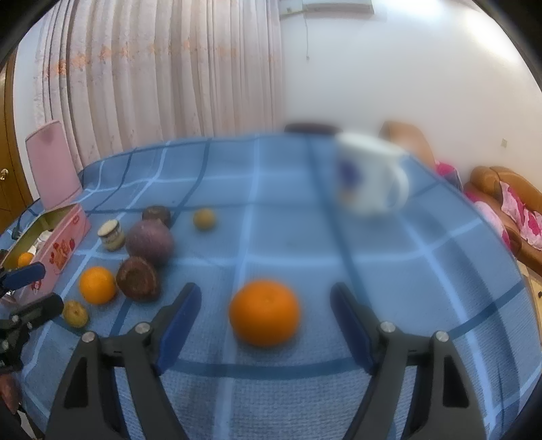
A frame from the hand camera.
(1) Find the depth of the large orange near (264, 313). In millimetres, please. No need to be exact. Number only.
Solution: 116
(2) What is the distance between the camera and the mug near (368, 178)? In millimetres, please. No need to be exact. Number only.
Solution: 222
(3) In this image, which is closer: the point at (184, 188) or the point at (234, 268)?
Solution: point at (234, 268)
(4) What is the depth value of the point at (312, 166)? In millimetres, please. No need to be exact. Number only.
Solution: 356
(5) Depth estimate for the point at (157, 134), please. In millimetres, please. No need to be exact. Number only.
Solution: 1113
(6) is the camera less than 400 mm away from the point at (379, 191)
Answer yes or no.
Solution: Yes.
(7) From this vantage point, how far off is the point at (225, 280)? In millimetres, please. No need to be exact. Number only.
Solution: 176
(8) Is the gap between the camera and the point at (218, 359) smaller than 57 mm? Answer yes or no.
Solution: No.
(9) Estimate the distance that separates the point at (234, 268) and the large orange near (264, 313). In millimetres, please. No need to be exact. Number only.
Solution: 77
